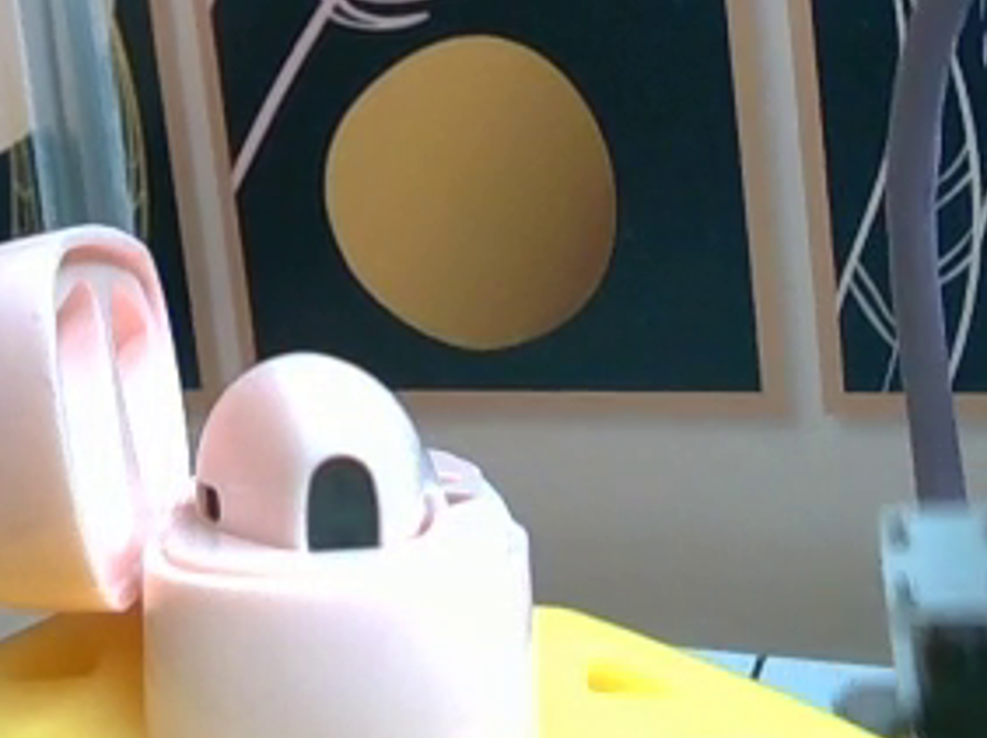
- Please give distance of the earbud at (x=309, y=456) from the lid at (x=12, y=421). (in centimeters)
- Approximately 1.6 centimeters.
